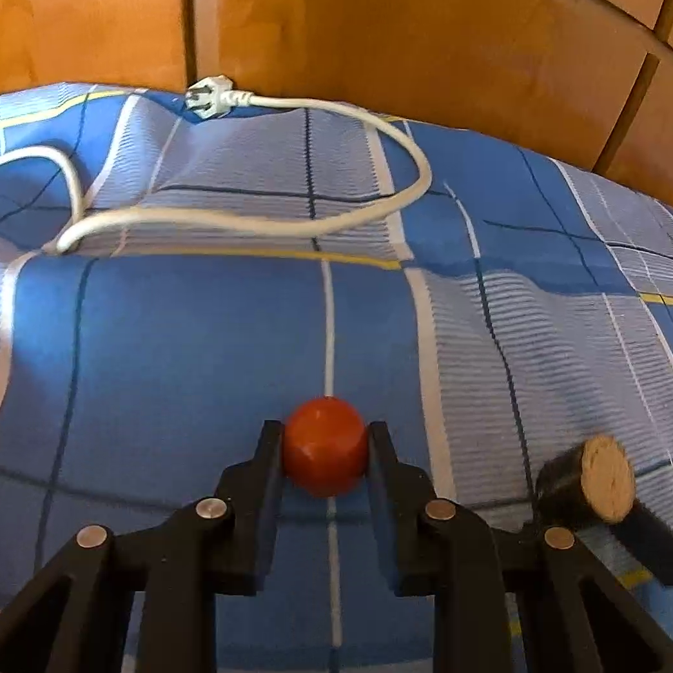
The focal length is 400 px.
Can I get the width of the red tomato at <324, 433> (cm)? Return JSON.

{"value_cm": 2.4}

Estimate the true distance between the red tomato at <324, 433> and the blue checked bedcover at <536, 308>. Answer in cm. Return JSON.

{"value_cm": 12.6}

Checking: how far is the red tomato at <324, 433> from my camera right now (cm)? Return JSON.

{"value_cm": 10.6}

